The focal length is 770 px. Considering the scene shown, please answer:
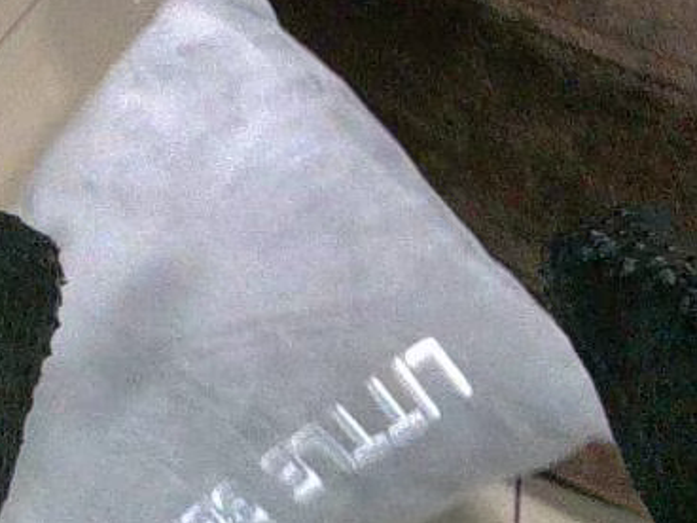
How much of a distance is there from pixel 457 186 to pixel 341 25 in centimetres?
8.6

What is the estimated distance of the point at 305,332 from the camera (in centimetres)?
24.9

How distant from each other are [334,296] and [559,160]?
0.11 meters

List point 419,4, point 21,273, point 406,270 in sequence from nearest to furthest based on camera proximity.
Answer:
1. point 21,273
2. point 406,270
3. point 419,4

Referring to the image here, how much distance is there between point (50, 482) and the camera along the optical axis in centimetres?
29.3

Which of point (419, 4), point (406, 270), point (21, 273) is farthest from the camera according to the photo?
point (419, 4)

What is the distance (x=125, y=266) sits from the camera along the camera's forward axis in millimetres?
274

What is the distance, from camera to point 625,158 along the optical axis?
0.29 meters

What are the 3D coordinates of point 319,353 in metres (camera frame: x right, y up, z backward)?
(-0.010, -0.029, -0.249)

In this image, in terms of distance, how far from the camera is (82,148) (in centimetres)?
29.1

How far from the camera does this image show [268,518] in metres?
0.28

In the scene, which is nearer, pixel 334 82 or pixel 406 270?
pixel 406 270

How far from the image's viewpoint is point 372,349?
0.25m

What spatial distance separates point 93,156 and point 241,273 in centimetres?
8.4

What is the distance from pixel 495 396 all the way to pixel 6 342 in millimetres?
197

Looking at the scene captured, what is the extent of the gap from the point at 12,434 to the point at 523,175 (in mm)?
262

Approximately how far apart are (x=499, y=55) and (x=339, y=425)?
0.474 feet

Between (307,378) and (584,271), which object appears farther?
(307,378)

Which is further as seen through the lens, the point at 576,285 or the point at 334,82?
the point at 334,82

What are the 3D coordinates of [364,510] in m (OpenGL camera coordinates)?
(0.005, -0.087, -0.280)

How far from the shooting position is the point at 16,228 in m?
0.09

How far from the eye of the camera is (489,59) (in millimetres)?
289

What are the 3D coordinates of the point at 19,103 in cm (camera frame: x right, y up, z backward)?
(-33.1, 15.8, -72.5)
